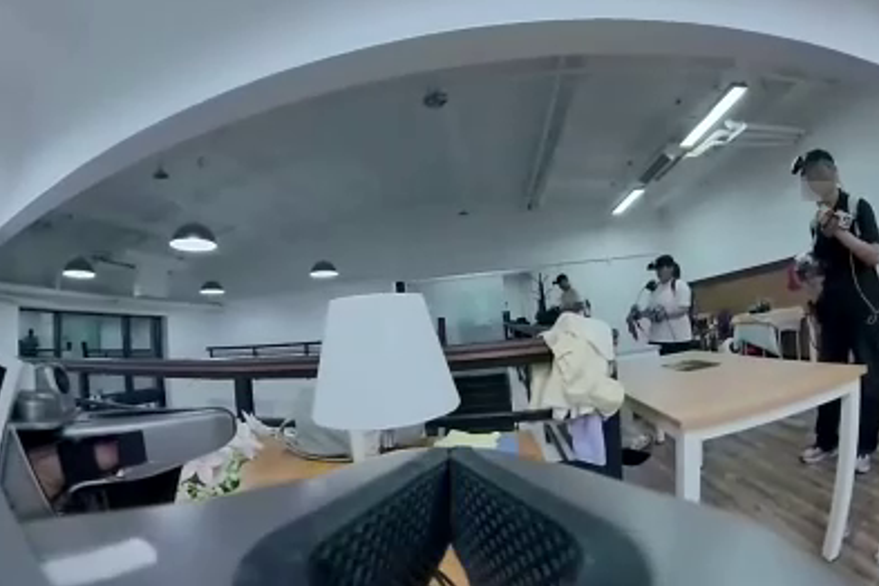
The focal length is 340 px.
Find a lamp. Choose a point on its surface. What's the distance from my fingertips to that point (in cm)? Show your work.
Where the fingertips would meet: pixel (431, 441), depth ~ 10.7 cm
Lamp: pixel (383, 361), depth ~ 40.6 cm
Ahead = object depth - fingertip depth = 40.6 - 10.7 = 29.9 cm
Right of the fingertips ~ -7.7 cm
Down from the fingertips ~ 4.4 cm
Straight-line distance = sqrt(ahead**2 + right**2 + down**2) = sqrt(29.9**2 + (-7.7)**2 + 4.4**2) = 31.2 cm
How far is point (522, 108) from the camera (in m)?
3.44
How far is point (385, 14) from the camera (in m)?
1.15
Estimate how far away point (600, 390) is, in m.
0.85
